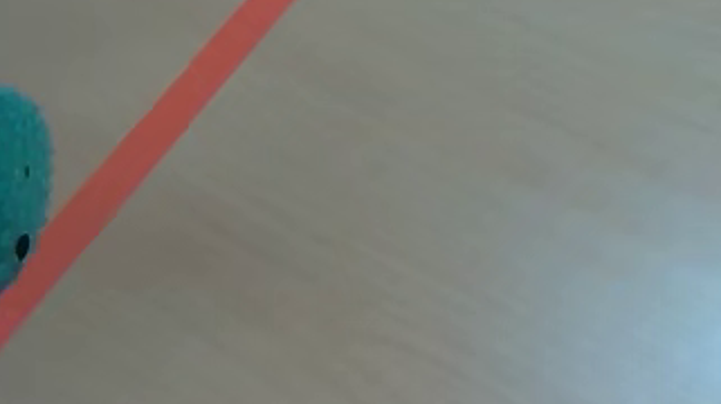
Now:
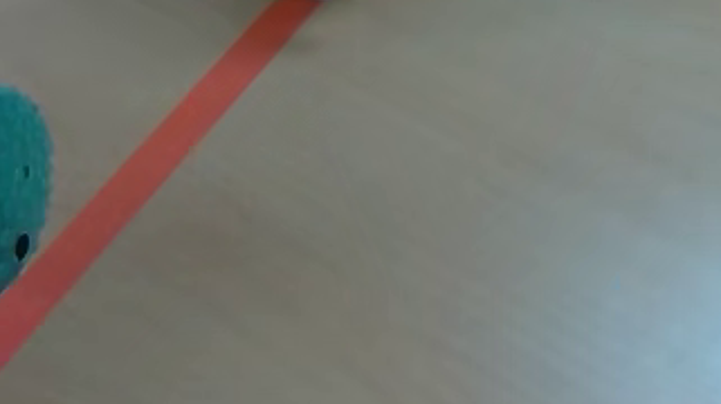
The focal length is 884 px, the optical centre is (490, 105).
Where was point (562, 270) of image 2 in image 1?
[535, 271]
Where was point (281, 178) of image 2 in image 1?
[252, 187]
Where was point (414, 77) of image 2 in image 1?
[383, 82]
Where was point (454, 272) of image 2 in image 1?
[427, 277]
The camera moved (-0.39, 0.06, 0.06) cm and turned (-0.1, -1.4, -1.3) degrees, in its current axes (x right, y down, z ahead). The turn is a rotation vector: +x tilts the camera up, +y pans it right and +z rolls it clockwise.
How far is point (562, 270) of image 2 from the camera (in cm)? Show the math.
Same point in image 1: (535, 271)
Lens distortion: small
Corrected for the turn = (535, 271) rotated by (0.1, 1.4, 1.3) degrees = (553, 271)
Disparity in x = 553 - 562 = -9 px, too small to triangulate
Depth by eye ≈ 34.3 cm
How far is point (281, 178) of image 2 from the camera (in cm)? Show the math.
Same point in image 1: (252, 187)
Lens distortion: small
Corrected for the turn = (252, 187) rotated by (0.1, 1.4, 1.3) degrees = (273, 180)
Disparity in x = 273 - 281 = -8 px, too small to triangulate
Depth by eye ≈ 36.3 cm
